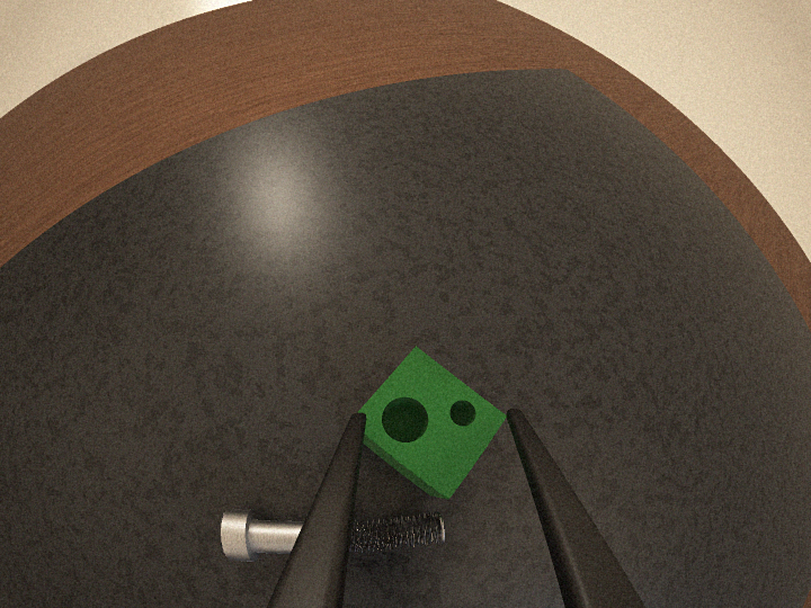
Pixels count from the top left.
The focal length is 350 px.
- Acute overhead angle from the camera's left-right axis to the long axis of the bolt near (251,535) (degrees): 6 deg
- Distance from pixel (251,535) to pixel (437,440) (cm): 11 centimetres
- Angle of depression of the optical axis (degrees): 61 deg
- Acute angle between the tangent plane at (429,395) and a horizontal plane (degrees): 0 deg
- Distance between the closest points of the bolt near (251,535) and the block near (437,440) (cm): 1 centimetre
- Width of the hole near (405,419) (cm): 2 centimetres
